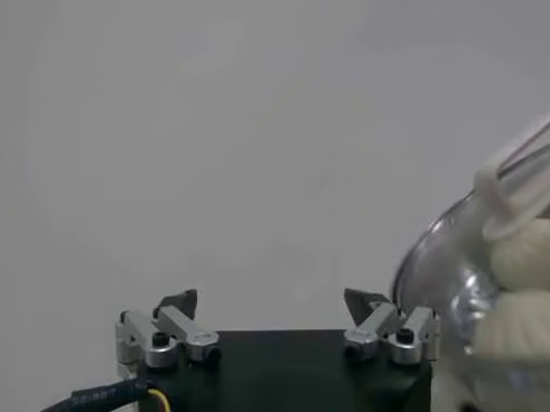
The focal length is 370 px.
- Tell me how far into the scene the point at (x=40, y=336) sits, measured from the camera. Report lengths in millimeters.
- 564 mm
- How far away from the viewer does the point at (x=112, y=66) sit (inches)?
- 22.0 in
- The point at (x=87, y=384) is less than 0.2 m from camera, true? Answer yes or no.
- No
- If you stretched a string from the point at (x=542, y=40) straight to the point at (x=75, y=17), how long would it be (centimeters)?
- 71.9 cm
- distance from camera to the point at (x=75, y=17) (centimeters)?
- 55.4 cm
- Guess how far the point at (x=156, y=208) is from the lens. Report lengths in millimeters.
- 567 mm
